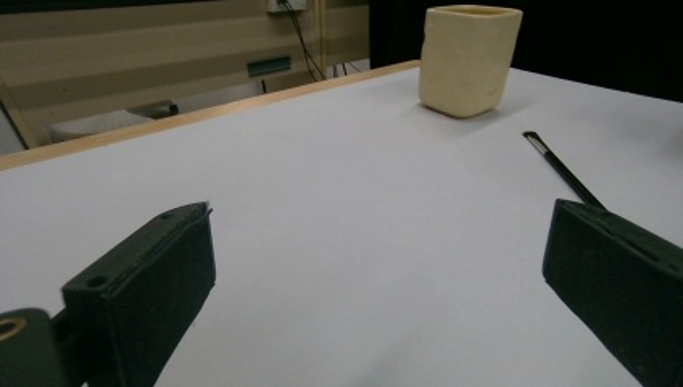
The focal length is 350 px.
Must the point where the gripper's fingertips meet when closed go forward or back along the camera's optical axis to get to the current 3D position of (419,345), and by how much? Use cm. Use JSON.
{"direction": "forward", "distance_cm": 5.6}

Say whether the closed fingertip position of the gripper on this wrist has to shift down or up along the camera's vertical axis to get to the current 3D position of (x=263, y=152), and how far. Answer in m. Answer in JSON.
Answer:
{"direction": "up", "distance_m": 0.046}

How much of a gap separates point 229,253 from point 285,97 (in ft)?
1.151

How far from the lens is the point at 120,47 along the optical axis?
3.832 feet

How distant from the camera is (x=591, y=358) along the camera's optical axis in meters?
0.162

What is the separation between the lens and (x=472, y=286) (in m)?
0.199

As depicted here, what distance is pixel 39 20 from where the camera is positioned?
101.6cm

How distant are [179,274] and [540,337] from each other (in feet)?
0.568

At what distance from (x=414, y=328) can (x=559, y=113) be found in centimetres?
37.3

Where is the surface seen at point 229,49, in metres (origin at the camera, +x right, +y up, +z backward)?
(-0.442, 0.573, -1.385)

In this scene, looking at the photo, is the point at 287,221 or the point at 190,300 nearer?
the point at 190,300

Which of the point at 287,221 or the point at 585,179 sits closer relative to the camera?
the point at 287,221

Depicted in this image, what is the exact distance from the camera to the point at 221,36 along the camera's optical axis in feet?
4.407

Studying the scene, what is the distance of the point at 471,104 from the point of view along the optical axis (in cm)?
38.7

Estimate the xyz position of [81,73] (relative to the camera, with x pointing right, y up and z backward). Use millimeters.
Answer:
(-856, 395, -1142)

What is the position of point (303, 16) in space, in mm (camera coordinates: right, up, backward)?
(-156, 749, -1478)

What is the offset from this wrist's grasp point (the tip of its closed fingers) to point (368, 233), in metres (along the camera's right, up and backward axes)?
(0.008, -0.021, -0.126)

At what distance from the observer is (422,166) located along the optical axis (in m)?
0.315

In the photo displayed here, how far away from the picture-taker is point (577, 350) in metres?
0.165

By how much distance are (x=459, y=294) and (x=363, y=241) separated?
0.069 meters

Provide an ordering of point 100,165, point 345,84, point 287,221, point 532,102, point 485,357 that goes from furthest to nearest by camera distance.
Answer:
point 345,84 > point 532,102 > point 100,165 > point 287,221 > point 485,357

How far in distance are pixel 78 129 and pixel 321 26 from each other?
119.5cm

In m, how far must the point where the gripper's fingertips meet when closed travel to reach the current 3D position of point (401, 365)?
0.089

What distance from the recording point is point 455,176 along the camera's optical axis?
0.301 m

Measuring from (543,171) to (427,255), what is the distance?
16.2 centimetres

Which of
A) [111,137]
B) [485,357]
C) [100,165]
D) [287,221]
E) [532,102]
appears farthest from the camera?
[532,102]
